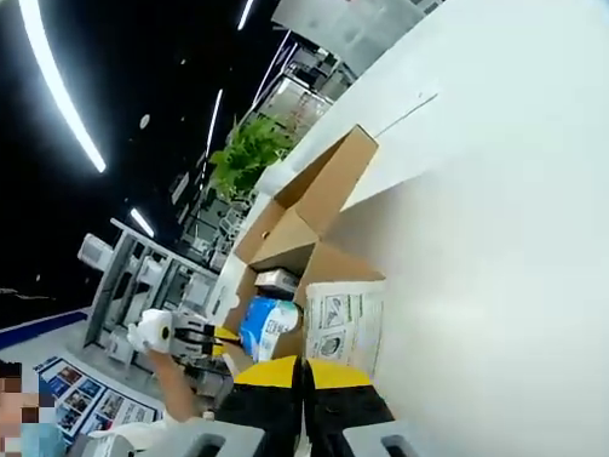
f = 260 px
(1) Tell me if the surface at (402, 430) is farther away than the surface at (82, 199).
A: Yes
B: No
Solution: B
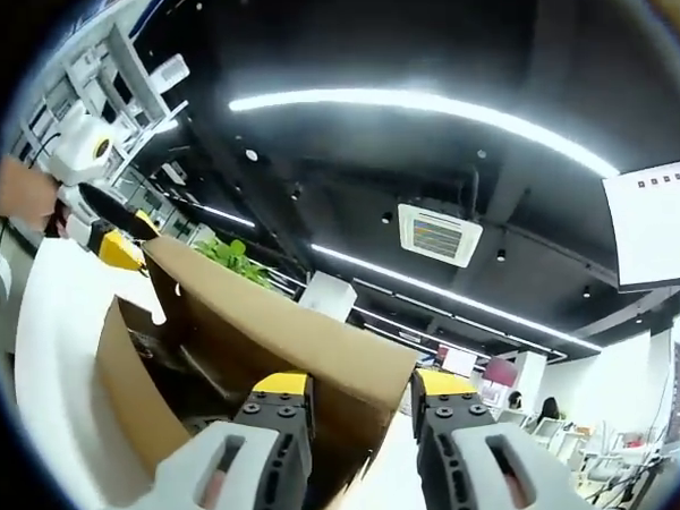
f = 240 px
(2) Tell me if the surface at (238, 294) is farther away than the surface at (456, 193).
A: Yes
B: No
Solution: B
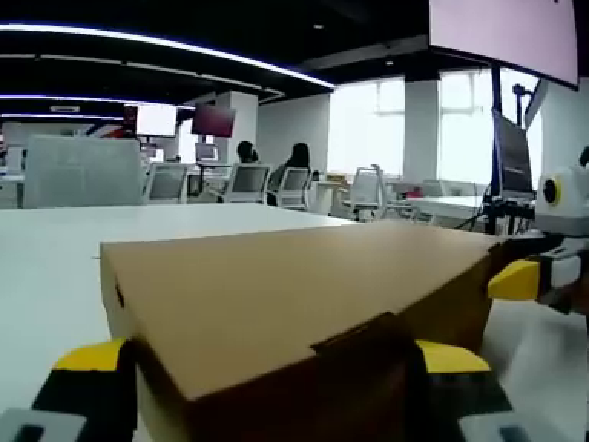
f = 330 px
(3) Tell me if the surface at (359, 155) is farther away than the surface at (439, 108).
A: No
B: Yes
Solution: B
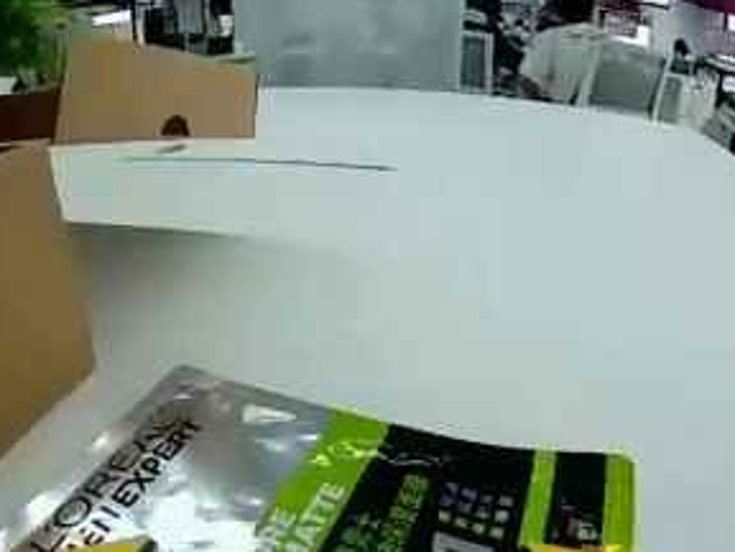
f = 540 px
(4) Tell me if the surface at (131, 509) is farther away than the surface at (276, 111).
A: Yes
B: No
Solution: B
